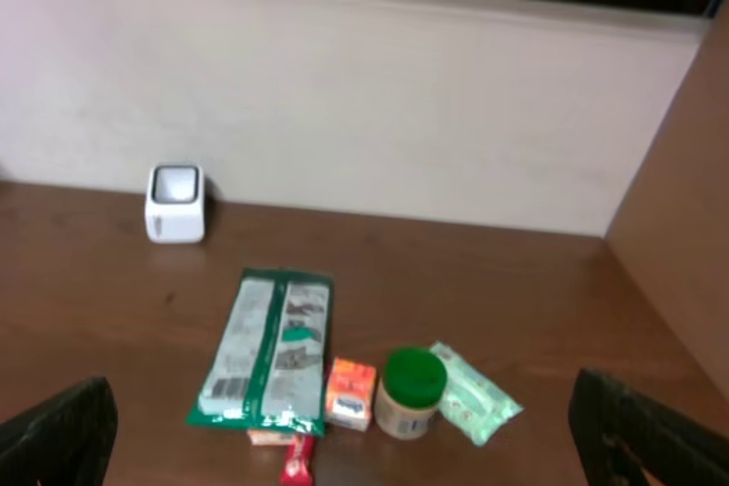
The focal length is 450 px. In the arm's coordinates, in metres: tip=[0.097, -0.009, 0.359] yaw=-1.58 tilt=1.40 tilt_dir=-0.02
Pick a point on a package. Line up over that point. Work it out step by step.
Package: at (263, 386)
Where the gripper would land: below the picture
Offset right in the picture ≈ -0.058 m
Offset up in the picture ≈ 0.258 m
Picture right, in the arm's axes = (cos(yaw), sin(yaw)) = (cos(-1.58), sin(-1.58)) = (-0.009, -1.000)
Picture up, in the arm's axes = (-sin(yaw), cos(yaw)) = (1.000, -0.009)
Move = offset right × picture right + offset up × picture up = -0.058 × (-0.009, -1.000) + 0.258 × (1.000, -0.009) = (0.259, 0.056) m
Goal = tip + move = (0.097, -0.009) + (0.259, 0.056) = (0.356, 0.047) m
Length of the move = √(0.259² + 0.056²) = 0.265 m
Lined up before the move (within 0.02 m)? 0.265 ≥ 0.02, so no
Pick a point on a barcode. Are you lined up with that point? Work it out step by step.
Barcode: at (229, 389)
Where the gripper would land: below the picture
Offset right in the picture ≈ -0.093 m
Offset up in the picture ≈ 0.255 m
Picture right, in the arm's axes = (cos(yaw), sin(yaw)) = (cos(-1.58), sin(-1.58)) = (-0.009, -1.000)
Picture up, in the arm's axes = (-sin(yaw), cos(yaw)) = (1.000, -0.009)
Move = offset right × picture right + offset up × picture up = -0.093 × (-0.009, -1.000) + 0.255 × (1.000, -0.009) = (0.256, 0.091) m
Goal = tip + move = (0.097, -0.009) + (0.256, 0.091) = (0.353, 0.082) m
Length of the move = √(0.256² + 0.091²) = 0.272 m
Lined up (within 0.02 m)? 0.272 ≥ 0.02, so no
